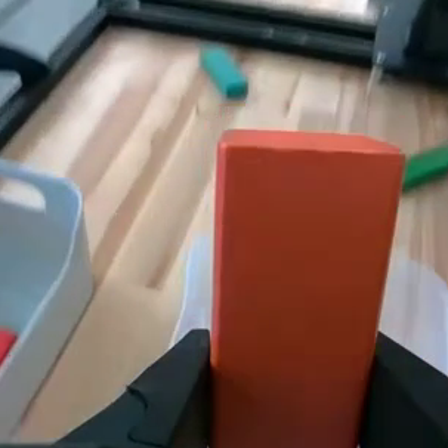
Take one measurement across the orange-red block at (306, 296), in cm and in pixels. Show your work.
Real size ≈ 2.9 cm
Edges: (213, 291), (382, 301)
Size in the image = √((382 − 213)² + (301 − 291)²) = 169 px
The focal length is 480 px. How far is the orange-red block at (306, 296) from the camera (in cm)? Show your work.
Depth = focal length × real size ÷ size in the image = 480 × 2.9 ÷ 169 = 8.2 cm
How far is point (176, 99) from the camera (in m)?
0.47
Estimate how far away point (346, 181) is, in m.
0.07
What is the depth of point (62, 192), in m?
0.29
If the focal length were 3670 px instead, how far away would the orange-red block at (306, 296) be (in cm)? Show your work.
Depth = focal length × real size ÷ size in the image = 3670 × 2.9 ÷ 169 = 63.0 cm
